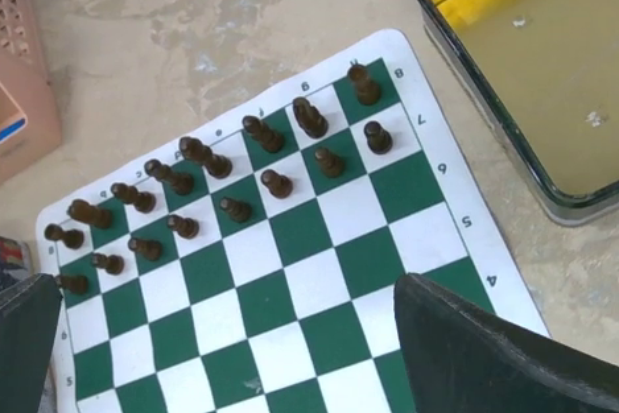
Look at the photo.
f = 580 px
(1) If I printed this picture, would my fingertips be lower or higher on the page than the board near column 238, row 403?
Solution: Higher.
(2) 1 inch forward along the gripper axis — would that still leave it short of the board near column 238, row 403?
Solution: Yes.
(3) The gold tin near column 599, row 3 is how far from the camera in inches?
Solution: About 13.0 inches.
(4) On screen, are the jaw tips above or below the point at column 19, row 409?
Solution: Above.
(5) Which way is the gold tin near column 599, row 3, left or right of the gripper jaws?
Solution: Right.
